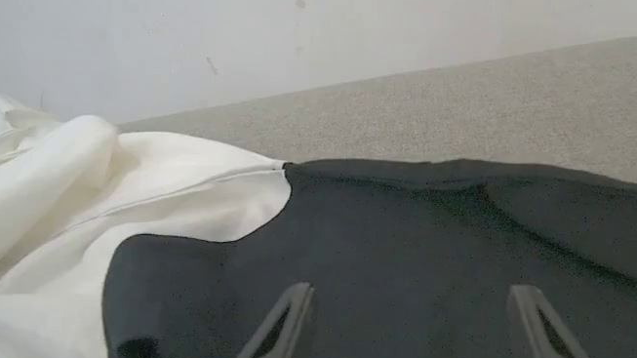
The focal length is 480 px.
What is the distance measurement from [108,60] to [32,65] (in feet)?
0.311

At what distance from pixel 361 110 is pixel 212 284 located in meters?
0.193

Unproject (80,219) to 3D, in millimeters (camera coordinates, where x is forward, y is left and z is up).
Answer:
(277, 122, -23)

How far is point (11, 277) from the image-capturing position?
254mm

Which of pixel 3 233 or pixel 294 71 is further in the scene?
pixel 294 71

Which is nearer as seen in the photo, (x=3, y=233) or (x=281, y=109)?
(x=3, y=233)

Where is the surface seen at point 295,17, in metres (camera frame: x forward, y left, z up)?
(0.573, 0.023, 0.178)

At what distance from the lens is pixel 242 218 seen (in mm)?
266

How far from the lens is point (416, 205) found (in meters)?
0.219

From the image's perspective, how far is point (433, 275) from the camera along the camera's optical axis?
0.192 metres

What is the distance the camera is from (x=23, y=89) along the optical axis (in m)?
0.680

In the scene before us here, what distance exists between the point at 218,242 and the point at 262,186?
0.036 metres

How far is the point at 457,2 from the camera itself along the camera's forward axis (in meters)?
0.532

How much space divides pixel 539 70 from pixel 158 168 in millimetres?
275

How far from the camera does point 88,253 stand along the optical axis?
26.6 cm

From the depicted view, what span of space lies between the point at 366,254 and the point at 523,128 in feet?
0.446

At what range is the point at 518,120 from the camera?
0.288 metres

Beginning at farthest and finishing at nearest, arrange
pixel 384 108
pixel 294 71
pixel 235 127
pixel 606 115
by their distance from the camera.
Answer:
pixel 294 71
pixel 235 127
pixel 384 108
pixel 606 115

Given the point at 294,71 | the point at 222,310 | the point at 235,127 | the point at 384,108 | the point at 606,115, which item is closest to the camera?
the point at 222,310

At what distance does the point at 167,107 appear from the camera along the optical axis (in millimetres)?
661

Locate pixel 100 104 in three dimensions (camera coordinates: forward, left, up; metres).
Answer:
(0.675, 0.266, 0.089)

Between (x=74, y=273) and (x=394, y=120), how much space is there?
0.668ft

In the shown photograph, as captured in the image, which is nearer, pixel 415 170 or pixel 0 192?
pixel 415 170
